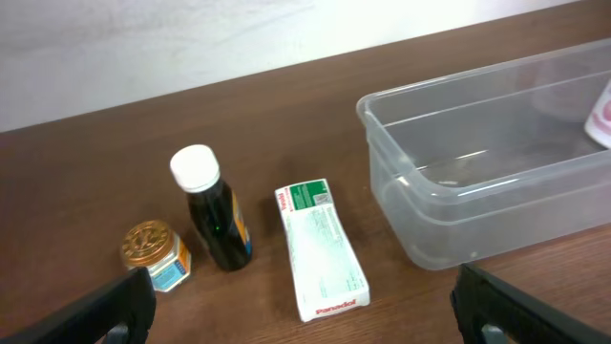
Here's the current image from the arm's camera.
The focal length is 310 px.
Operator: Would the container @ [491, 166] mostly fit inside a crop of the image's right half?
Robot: yes
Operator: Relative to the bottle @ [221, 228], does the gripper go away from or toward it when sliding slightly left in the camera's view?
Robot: toward
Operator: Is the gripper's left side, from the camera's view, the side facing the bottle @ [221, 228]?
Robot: yes
